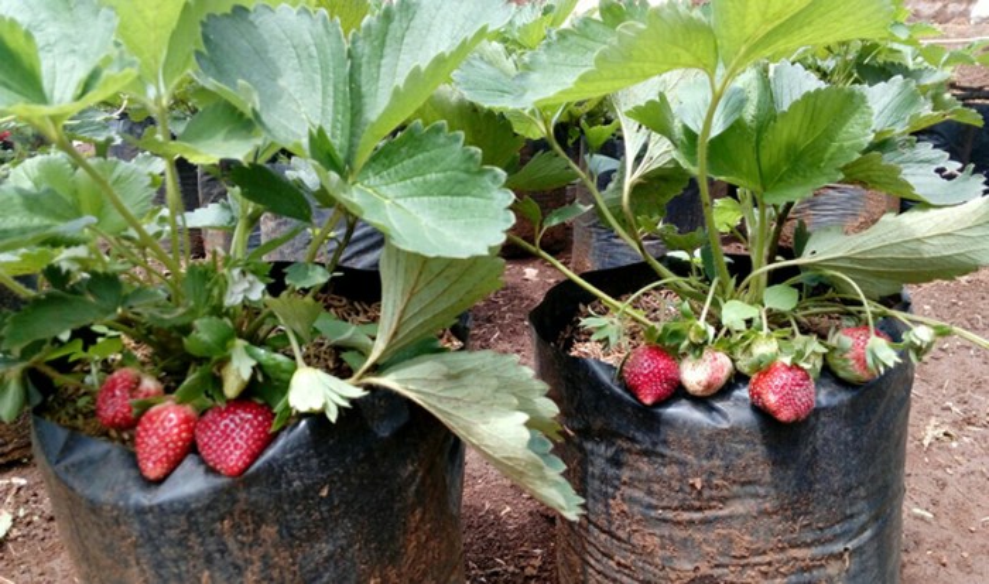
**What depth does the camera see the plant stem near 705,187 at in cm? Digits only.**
57.0

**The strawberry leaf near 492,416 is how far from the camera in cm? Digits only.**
49.7

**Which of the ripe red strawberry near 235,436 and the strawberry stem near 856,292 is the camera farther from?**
strawberry stem

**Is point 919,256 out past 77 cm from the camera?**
No.

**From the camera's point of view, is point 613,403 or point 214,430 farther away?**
point 613,403

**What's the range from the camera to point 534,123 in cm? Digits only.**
61.2

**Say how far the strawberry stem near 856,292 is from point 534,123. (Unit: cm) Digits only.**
17.9

